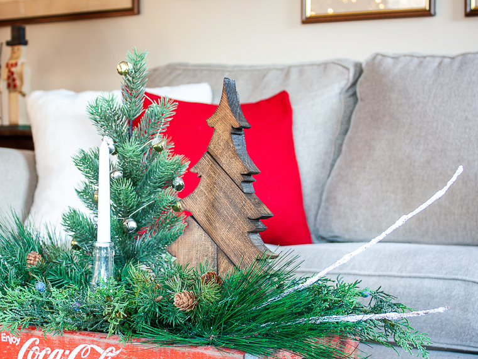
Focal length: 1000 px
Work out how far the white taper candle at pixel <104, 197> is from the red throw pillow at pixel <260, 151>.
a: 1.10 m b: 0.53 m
a
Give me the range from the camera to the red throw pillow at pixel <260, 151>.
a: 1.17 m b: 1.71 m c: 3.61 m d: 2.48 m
d
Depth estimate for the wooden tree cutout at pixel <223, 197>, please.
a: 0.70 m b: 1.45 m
b
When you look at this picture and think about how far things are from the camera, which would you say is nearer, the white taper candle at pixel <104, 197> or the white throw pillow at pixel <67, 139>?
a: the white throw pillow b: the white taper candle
b
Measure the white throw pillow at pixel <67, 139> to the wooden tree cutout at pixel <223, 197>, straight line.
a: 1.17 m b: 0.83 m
a
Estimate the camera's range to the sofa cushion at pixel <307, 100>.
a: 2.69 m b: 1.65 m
a
